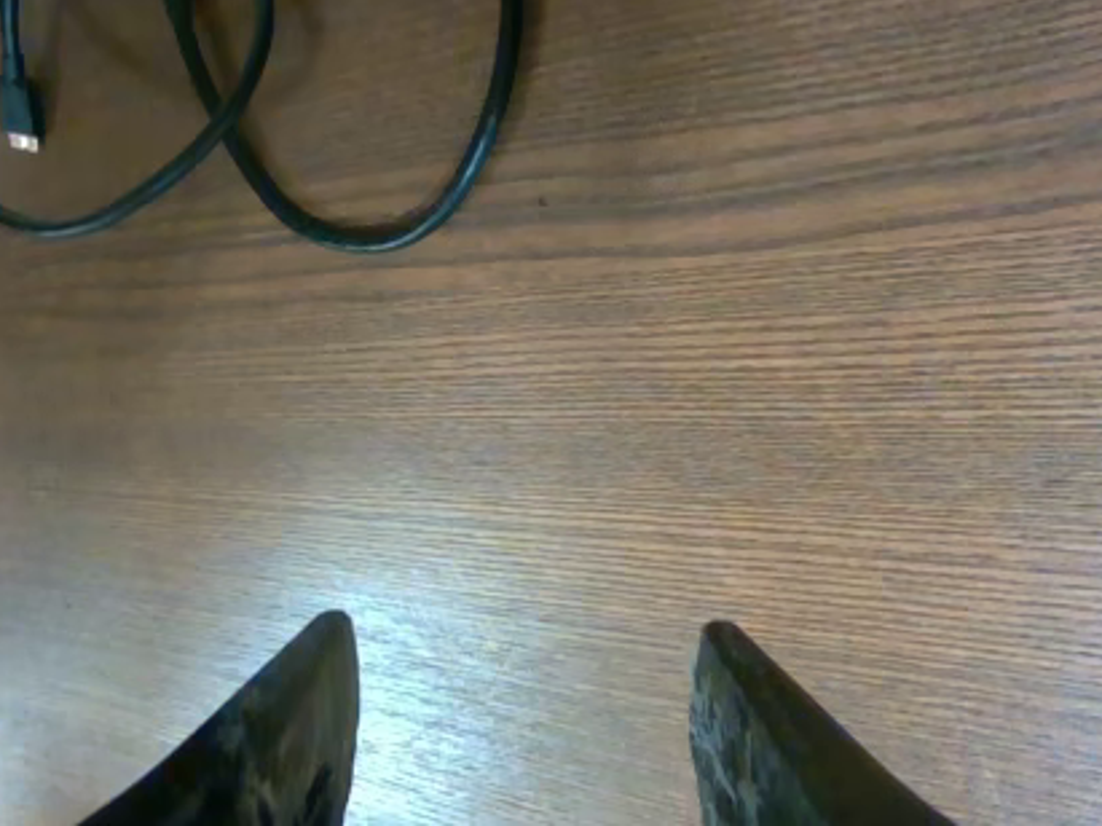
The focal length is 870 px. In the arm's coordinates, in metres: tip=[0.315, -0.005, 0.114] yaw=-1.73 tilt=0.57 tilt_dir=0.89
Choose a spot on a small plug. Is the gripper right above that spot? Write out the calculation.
Small plug: at (17, 97)
Going straight down, the gripper lands at: (793, 419)
Gap right in the picture ≈ -0.279 m
Gap up in the picture ≈ 0.087 m
Picture right, in the arm's axes = (cos(yaw), sin(yaw)) = (cos(-1.73), sin(-1.73)) = (-0.159, -0.987)
Picture up, in the arm's axes = (-sin(yaw), cos(yaw)) = (0.987, -0.159)
Move = gap right × picture right + gap up × picture up = -0.279 × (-0.159, -0.987) + 0.087 × (0.987, -0.159) = (0.130, 0.262) m
New position = tip + move = (0.315, -0.005) + (0.130, 0.262) = (0.445, 0.257) m
Length of the move = √(0.130² + 0.262²) = 0.292 m
Lined up (within 0.02 m)? 0.292 ≥ 0.02, so no
